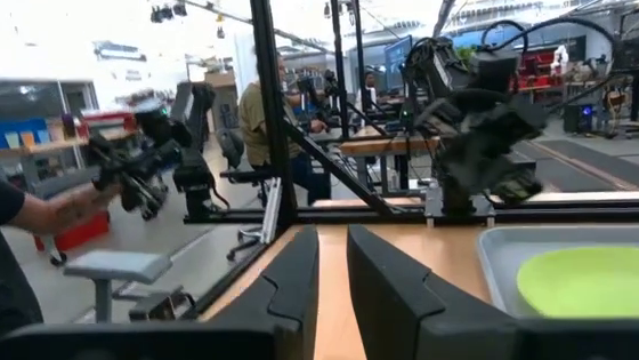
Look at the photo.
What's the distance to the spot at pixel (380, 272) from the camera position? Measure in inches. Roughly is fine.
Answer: Estimated at 3 in.
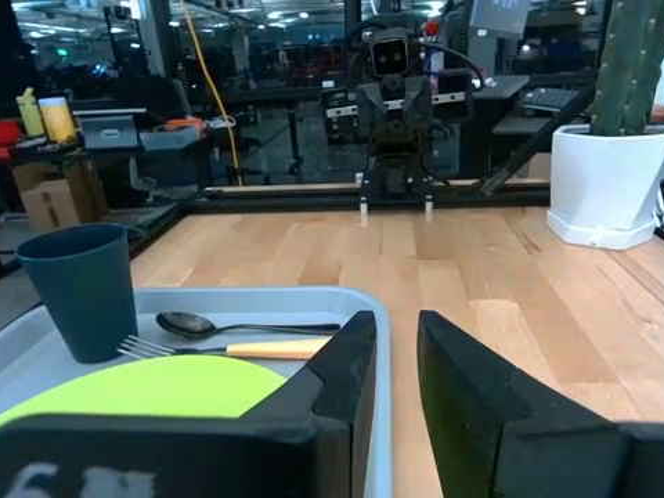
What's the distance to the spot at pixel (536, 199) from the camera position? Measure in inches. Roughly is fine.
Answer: Estimated at 29 in.
